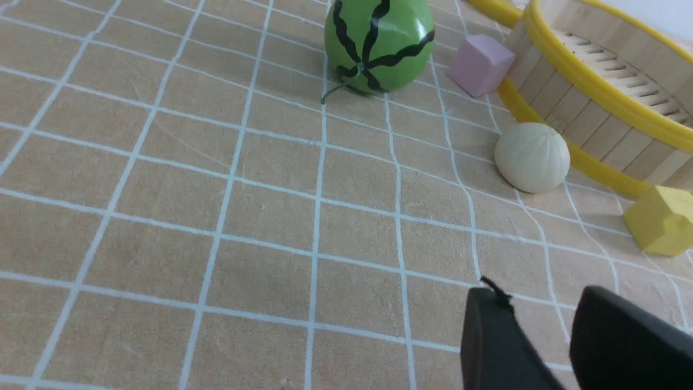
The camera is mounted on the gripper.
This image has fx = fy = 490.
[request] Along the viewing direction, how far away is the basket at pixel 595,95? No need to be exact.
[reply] 357mm
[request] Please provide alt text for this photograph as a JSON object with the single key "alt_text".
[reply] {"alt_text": "A green striped ball-like object, a purple block, a whitish rounded object and a yellow block near a yellow-rimmed basket, with dark gripper fingers in the foreground."}
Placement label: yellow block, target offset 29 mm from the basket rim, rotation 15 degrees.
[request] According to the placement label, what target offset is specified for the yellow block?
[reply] 29 mm
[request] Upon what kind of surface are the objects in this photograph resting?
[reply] The objects rest on a flat tan surface marked with a grid of pale blue lines.
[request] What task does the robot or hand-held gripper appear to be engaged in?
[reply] Picking up or sorting small objects
